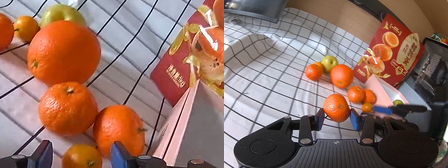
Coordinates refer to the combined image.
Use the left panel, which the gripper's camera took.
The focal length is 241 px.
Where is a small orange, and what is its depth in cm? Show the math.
Location: (82, 162)
Endpoints: (61, 162), (102, 162)
Size in pixels = 102 - 61 = 41 px
Physical size ≈ 3.0 cm
Depth = focal length * physical size / size in pixels = 241 * 3.0 / 41 = 17.6 cm
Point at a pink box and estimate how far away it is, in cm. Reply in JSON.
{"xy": [185, 117], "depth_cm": 18.6}
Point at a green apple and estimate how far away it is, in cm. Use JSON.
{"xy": [63, 14], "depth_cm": 27.6}
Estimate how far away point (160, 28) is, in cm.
38.4
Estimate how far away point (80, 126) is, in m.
0.19
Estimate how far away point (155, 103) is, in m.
0.32
